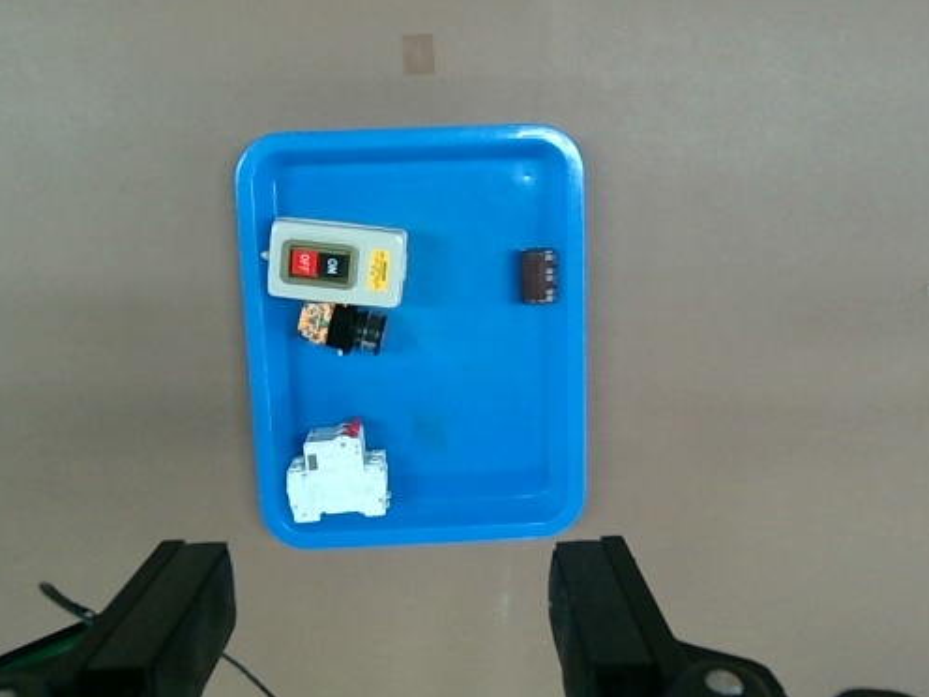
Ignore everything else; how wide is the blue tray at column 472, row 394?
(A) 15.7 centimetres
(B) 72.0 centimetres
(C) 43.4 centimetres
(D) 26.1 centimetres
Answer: (D) 26.1 centimetres
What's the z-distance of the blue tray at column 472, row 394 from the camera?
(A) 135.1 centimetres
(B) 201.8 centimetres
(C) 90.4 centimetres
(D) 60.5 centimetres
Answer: (D) 60.5 centimetres
